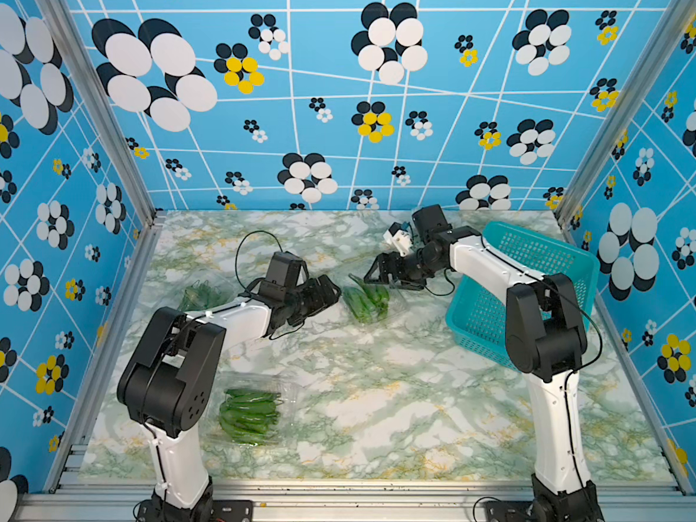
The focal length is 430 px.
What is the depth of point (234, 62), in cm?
93.4
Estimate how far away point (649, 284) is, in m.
0.944
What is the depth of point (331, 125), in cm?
105.6
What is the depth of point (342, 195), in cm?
122.8
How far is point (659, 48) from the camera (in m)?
0.871
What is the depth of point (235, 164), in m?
1.145
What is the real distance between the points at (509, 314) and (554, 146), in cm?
67.4
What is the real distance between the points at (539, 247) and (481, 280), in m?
0.419
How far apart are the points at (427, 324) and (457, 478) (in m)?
0.322
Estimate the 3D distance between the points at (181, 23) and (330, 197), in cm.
55.3
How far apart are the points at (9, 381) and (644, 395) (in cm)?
125.4
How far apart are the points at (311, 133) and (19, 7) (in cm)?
60.5
